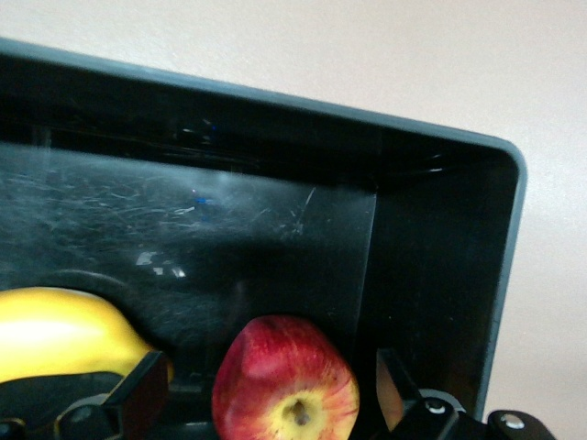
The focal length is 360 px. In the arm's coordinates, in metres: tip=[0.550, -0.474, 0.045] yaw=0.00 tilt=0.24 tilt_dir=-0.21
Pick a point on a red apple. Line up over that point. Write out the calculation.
Red apple: pixel (286, 385)
Going straight down, the gripper lands at: (274, 358)
Offset right in the picture ≈ 0.004 m
Offset up in the picture ≈ -0.007 m
Picture right, in the arm's axes = (cos(yaw), sin(yaw)) = (cos(0.00), sin(0.00)) = (1.000, 0.000)
Picture up, in the arm's axes = (-sin(yaw), cos(yaw)) = (0.000, 1.000)
Move = offset right × picture right + offset up × picture up = 0.004 × (1.000, 0.000) + (-0.007) × (0.000, 1.000) = (0.004, -0.007) m
Target = tip + move = (0.550, -0.474) + (0.004, -0.007) = (0.554, -0.481) m
Distance to move = √(0.004² + (-0.007)²) = 0.008 m
Already lined up (within 0.02 m)? 0.008 < 0.02, so yes
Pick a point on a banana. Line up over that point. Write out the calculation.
Banana: pixel (56, 330)
Going straight down, the gripper lands at: (274, 358)
Offset right in the picture ≈ -0.095 m
Offset up in the picture ≈ 0.018 m
Picture right, in the arm's axes = (cos(yaw), sin(yaw)) = (cos(0.00), sin(0.00)) = (1.000, 0.000)
Picture up, in the arm's axes = (-sin(yaw), cos(yaw)) = (0.000, 1.000)
Move = offset right × picture right + offset up × picture up = -0.095 × (1.000, 0.000) + 0.018 × (0.000, 1.000) = (-0.095, 0.018) m
Target = tip + move = (0.550, -0.474) + (-0.095, 0.018) = (0.455, -0.456) m
Distance to move = √((-0.095)² + 0.018²) = 0.097 m
Already lined up (within 0.02 m)? 0.097 ≥ 0.02, so no
